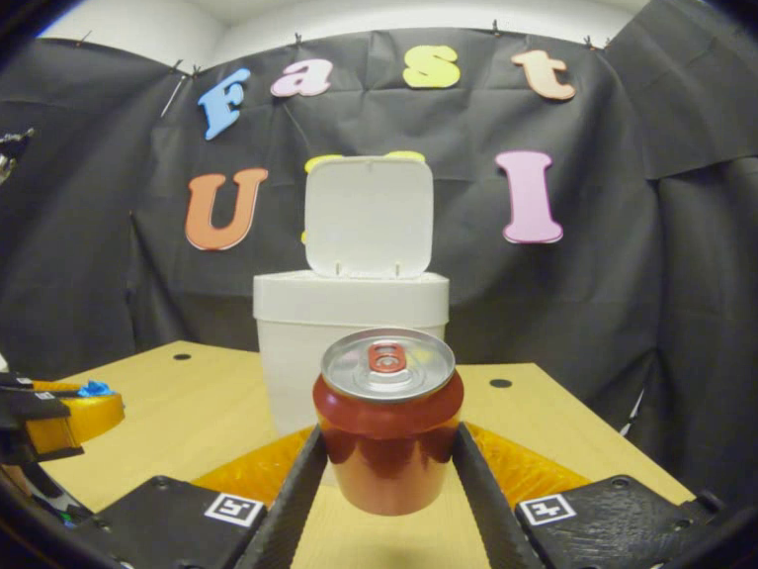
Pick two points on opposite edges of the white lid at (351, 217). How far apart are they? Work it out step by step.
Physical size ≈ 19.6 cm
Edge pixels: (304, 217), (432, 217)
Size in pixels = 432 - 304 = 128 px
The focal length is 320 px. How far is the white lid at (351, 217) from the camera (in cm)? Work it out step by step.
Distance = focal length × physical size / size in pixels = 320 × 19.6 / 128 = 49.0 cm
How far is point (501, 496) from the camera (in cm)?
7.3
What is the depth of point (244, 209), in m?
0.91
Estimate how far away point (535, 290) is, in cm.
79.6
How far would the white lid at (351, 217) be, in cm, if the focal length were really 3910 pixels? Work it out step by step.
Distance = focal length × physical size / size in pixels = 3910 × 19.6 / 128 = 598.7 cm
